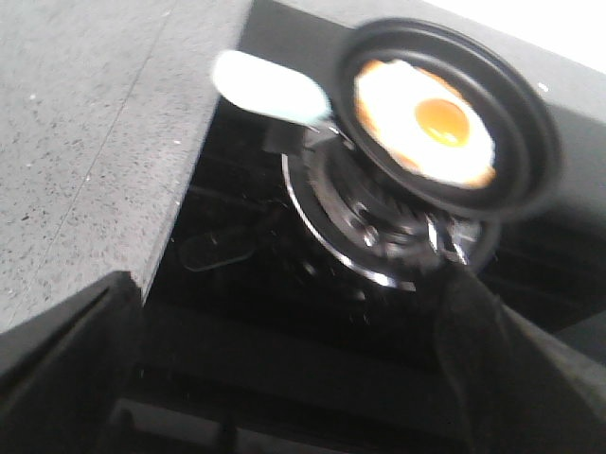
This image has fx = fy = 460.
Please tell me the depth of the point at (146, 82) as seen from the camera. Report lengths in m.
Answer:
It's 0.353 m away.
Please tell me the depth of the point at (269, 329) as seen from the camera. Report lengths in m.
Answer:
It's roughly 0.282 m from the lens.
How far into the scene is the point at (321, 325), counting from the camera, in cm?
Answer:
I'd estimate 29.3 cm.
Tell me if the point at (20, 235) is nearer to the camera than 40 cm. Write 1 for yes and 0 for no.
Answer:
1
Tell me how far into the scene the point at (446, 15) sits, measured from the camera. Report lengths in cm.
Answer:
I'd estimate 53.0 cm.
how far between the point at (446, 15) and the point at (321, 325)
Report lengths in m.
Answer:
About 0.405 m, straight-line.
